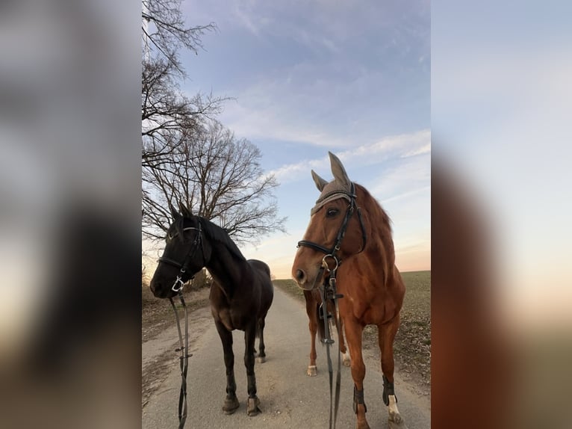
Tip to tip, the black leather bridle at (339, 235) measures about 0.60 metres.
Along the camera's viewing axis, the black leather bridle at (339, 235) is 1.61 metres out.
